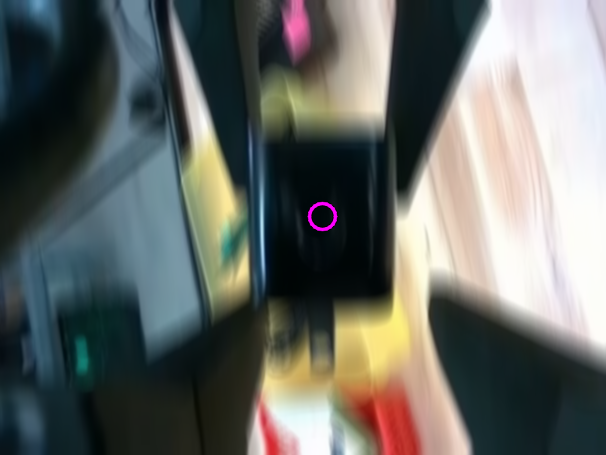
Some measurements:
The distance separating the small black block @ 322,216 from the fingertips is 37 mm.
